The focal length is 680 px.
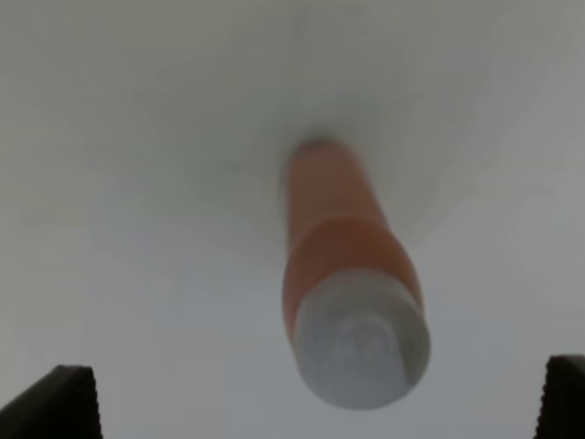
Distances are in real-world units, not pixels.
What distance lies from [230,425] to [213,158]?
0.105m

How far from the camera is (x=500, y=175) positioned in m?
0.235

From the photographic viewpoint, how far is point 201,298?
247 millimetres

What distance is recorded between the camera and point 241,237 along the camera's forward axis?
240 millimetres

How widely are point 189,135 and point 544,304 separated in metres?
0.142

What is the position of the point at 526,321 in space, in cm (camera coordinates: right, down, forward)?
(8.6, 3.8, 25.3)

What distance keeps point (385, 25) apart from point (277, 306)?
0.105m

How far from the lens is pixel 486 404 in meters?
0.264

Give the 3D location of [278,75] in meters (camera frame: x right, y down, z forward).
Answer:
(-0.005, -0.047, 0.223)

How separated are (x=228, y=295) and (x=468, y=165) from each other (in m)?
0.097

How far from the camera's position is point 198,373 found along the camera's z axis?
0.841ft

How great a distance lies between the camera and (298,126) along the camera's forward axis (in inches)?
8.99

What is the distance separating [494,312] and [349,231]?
112mm

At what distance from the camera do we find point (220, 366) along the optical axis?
0.839 feet

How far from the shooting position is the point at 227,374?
0.843ft

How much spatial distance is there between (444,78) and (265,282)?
9.4 cm

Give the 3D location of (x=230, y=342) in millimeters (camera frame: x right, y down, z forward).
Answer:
(-23, 45, 253)

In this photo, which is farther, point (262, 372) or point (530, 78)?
point (262, 372)

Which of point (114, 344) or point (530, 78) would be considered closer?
point (530, 78)

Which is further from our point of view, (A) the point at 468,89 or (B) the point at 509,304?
(B) the point at 509,304

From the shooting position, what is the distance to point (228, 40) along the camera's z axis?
0.719 feet
